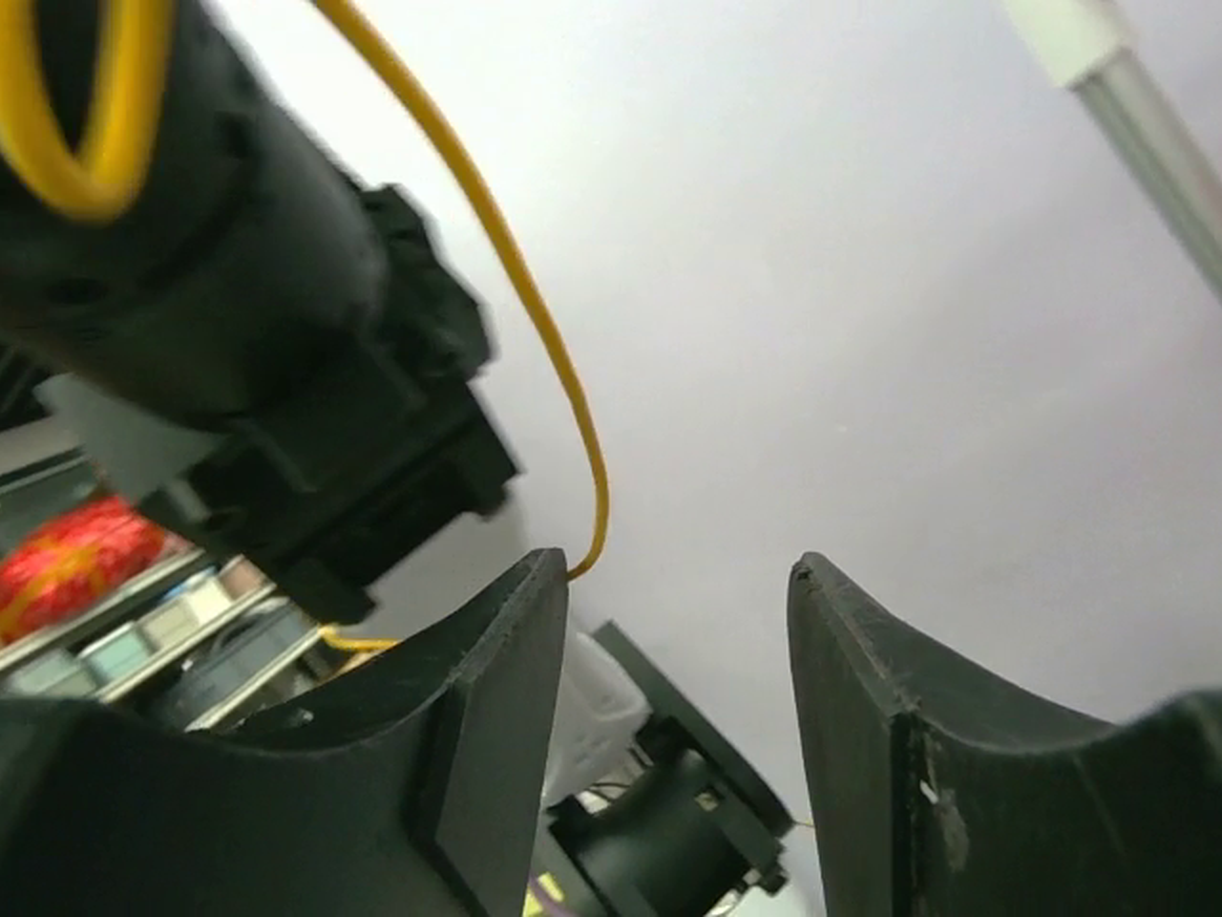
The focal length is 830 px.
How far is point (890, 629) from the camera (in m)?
0.103
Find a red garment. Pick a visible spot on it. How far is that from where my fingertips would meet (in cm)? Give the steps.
Where the fingertips would meet: pixel (672, 569), depth ≈ 14.9 cm
Red garment: pixel (100, 543), depth ≈ 324.0 cm
Ahead = object depth - fingertip depth = 324.0 - 14.9 = 309.1 cm
Right of the fingertips ≈ -233.0 cm
Down from the fingertips ≈ 27.7 cm
Straight-line distance = √(ahead² + right² + down²) = √(309.1² + (-233.0)² + 27.7²) = 388.1 cm
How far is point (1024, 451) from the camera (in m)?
0.482
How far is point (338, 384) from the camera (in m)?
0.168
